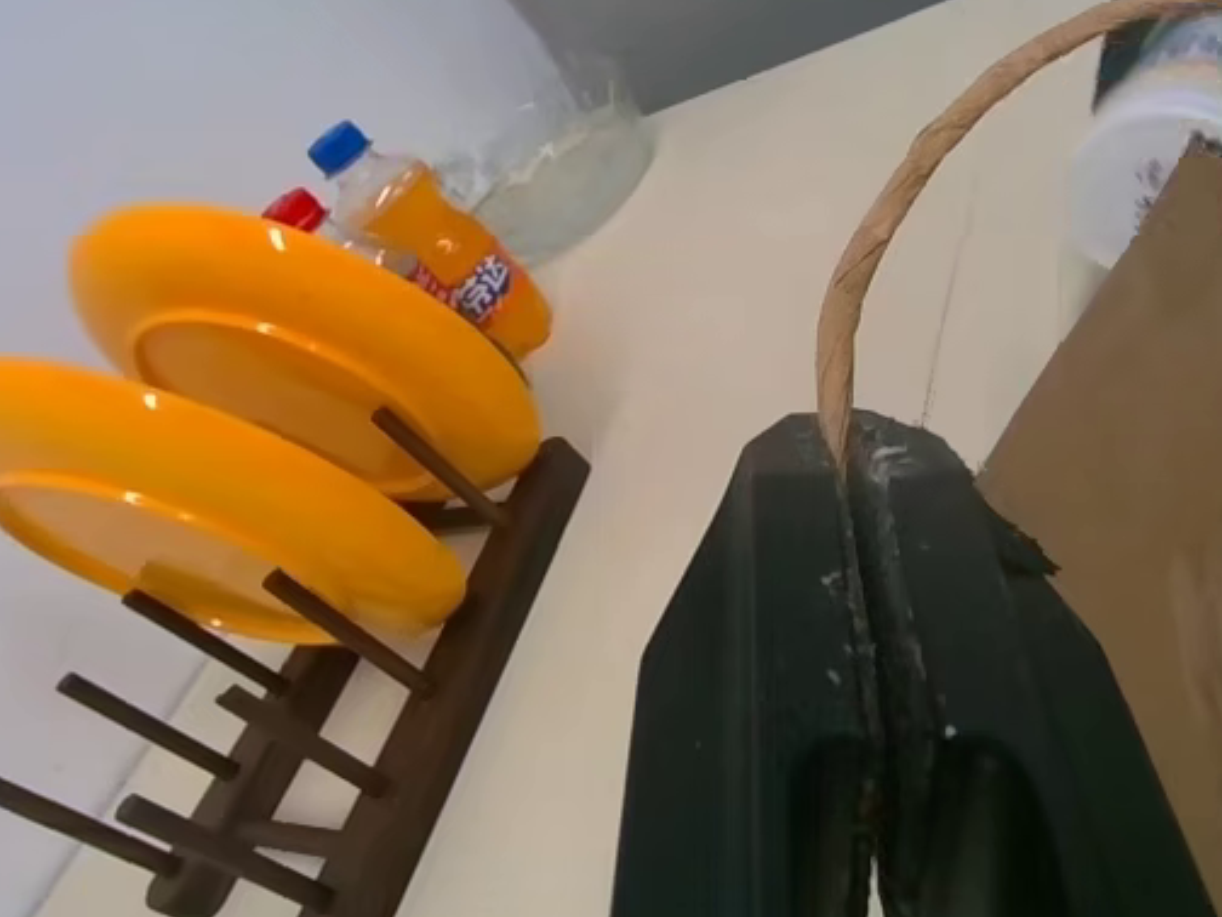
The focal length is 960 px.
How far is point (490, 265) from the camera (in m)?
0.56
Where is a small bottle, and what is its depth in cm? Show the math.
Pixel: (393, 204)
Edge pixels: (315, 141), (549, 322)
Size in the image = sqrt((549 - 315)^2 + (322 - 141)^2) = 296 px
Actual size ≈ 16.2 cm
Distance = focal length * actual size / size in the image = 960 * 16.2 / 296 = 52.5 cm
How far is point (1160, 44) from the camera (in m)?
0.25
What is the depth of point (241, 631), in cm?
41.3
